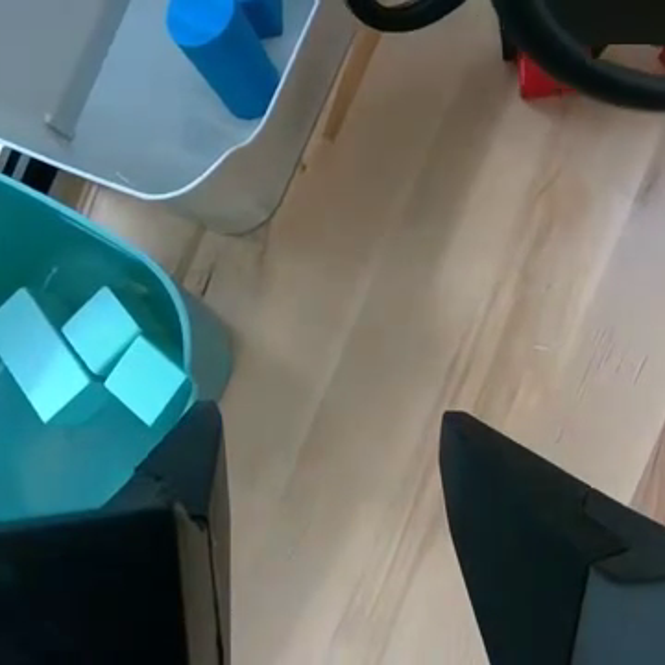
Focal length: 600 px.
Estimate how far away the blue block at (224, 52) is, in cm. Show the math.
Actual size ≈ 2.8 cm
Edge pixels: (198, 70), (255, 33)
Apparent size = √((255 - 198)² + (70 - 33)²) = 68 px
Distance from the camera = focal length · actual size / apparent size = 600 · 2.8 / 68 = 24.7 cm
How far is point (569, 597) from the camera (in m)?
0.061
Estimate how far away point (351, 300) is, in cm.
27.1
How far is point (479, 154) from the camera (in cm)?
26.5
